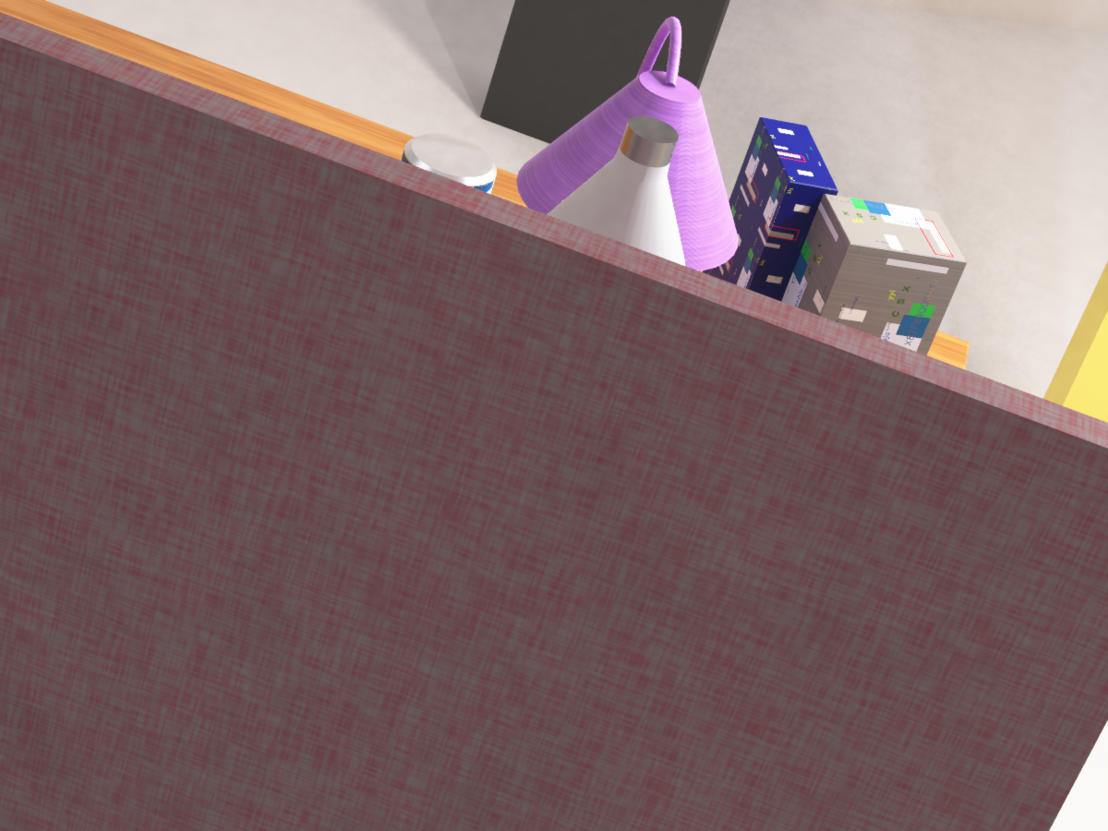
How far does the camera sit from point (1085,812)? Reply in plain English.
Maybe 3.0 metres.
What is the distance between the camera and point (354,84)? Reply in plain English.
It's 4.0 metres away.
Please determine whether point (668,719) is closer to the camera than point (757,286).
yes
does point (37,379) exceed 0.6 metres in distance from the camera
yes
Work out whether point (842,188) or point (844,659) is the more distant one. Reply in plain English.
Point (842,188).
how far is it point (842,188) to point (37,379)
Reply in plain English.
Best guess: 3.2 metres.
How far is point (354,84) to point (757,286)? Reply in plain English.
~2.3 metres
